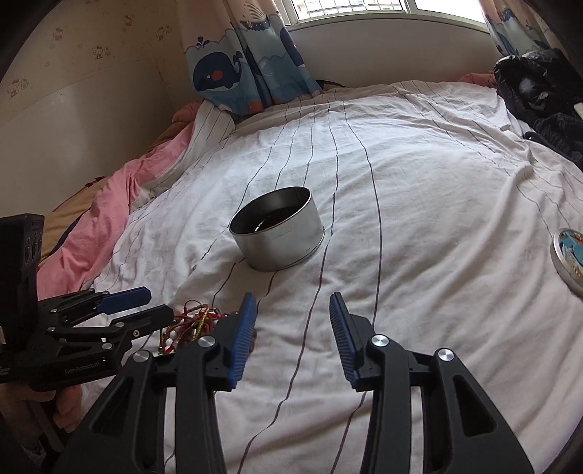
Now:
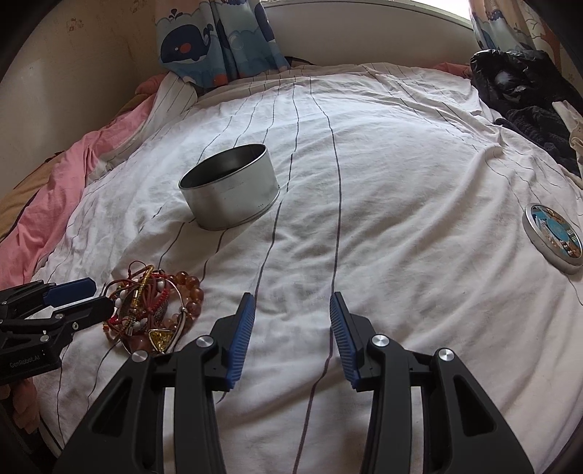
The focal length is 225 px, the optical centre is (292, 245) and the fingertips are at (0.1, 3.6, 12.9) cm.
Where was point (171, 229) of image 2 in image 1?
[223, 269]
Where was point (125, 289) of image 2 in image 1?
[181, 325]
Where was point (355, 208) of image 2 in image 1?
[394, 253]
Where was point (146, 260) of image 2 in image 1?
[200, 298]
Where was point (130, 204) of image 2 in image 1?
[180, 240]
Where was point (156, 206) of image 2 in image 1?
[205, 244]
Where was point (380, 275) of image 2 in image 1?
[415, 318]
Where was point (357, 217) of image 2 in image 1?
[396, 261]
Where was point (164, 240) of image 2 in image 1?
[216, 279]
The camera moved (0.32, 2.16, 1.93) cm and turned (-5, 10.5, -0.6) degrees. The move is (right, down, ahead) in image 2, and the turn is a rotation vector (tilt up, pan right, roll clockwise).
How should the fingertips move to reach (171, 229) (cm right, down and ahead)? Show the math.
In image 1: (223, 269)
Lens distortion: too large to triangulate
Depth ≈ 21.0 cm
Right of the camera ≈ -12.6 cm
Down from the camera ≈ -1.7 cm
Offset = (right, down, depth) − fingertips = (-12.6, -1.7, 21.0) − (0.1, 3.6, 12.9) = (-12.7, -5.3, 8.1) cm
Between the fingers? no
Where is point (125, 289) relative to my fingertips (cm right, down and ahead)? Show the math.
In image 1: (181, 325)
Lens distortion: too large to triangulate
Depth ≈ 16.1 cm
Right of the camera ≈ -15.3 cm
Down from the camera ≈ 4.0 cm
Offset = (right, down, depth) − fingertips = (-15.3, 4.0, 16.1) − (0.1, 3.6, 12.9) = (-15.4, 0.4, 3.2) cm
Between the fingers? no
